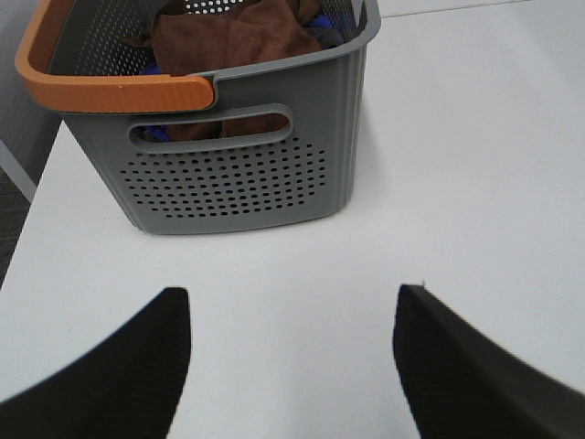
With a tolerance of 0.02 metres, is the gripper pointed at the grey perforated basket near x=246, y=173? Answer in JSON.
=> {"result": false}
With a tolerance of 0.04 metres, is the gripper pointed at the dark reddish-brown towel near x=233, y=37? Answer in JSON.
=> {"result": false}
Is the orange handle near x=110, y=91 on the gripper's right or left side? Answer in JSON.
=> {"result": "left"}
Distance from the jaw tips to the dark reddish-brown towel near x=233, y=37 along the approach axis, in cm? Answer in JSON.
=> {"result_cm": 33.9}
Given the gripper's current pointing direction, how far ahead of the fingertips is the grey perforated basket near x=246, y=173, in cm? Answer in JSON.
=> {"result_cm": 25.6}
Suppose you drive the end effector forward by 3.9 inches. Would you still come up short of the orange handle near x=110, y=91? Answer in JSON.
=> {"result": true}
